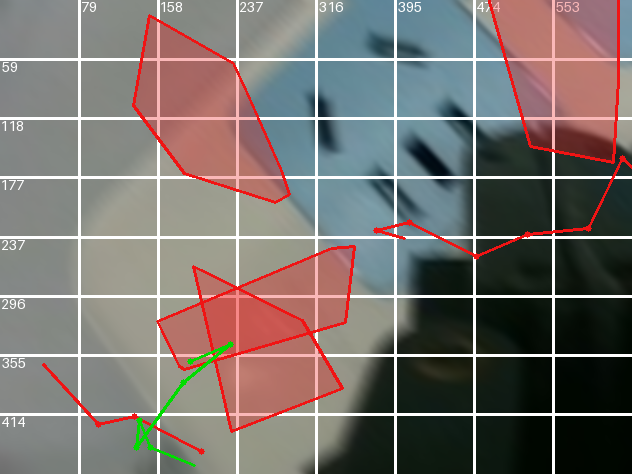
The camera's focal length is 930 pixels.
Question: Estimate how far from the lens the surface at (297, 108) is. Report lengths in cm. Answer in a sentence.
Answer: I'd say 12.5 centimetres.

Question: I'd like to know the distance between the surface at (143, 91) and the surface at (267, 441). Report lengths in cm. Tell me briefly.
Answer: Somewhere around 7.3 centimetres.

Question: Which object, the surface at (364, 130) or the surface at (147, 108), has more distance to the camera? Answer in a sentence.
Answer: The surface at (147, 108) is the more distant one.

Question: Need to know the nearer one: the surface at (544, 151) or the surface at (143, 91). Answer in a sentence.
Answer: The surface at (544, 151) is closer to the camera.

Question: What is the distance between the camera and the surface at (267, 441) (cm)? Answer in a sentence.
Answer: It's 12.4 centimetres away.

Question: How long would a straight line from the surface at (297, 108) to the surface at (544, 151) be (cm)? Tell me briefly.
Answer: 3.6 centimetres

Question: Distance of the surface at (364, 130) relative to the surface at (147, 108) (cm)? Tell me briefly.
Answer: Estimated: 6.0 centimetres.

